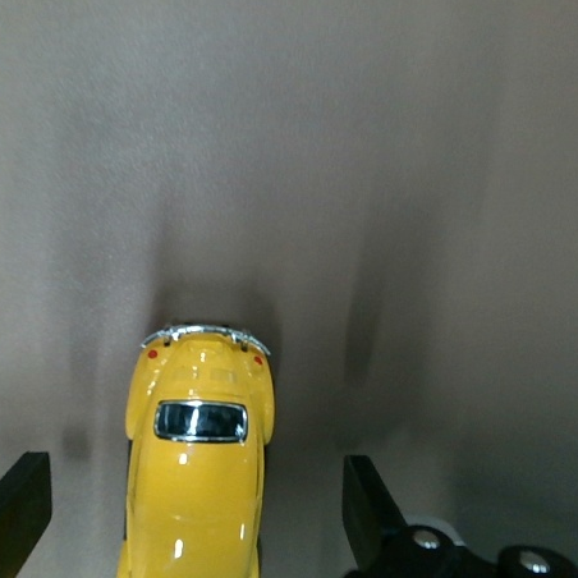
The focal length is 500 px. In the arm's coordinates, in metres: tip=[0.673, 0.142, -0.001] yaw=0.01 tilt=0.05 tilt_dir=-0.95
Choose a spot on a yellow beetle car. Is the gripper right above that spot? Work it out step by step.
Yellow beetle car: at (198, 425)
Spot straight below the gripper: (199, 463)
Gap right in the image ≈ 0.001 m
Gap up in the image ≈ 0.029 m
Image right, in the arm's axes = (cos(yaw), sin(yaw)) = (cos(0.01), sin(0.01)) = (1.000, 0.010)
Image up, in the arm's axes = (-sin(yaw), cos(yaw)) = (-0.010, 1.000)
Move = gap right × image right + gap up × image up = 0.001 × (1.000, 0.010) + 0.029 × (-0.010, 1.000) = (0.001, 0.029) m
New position = tip + move = (0.673, 0.142) + (0.001, 0.029) = (0.674, 0.171) m
Length of the move = √(0.001² + 0.029²) = 0.029 m
Lined up (within 0.02 m)? 0.029 ≥ 0.02, so no
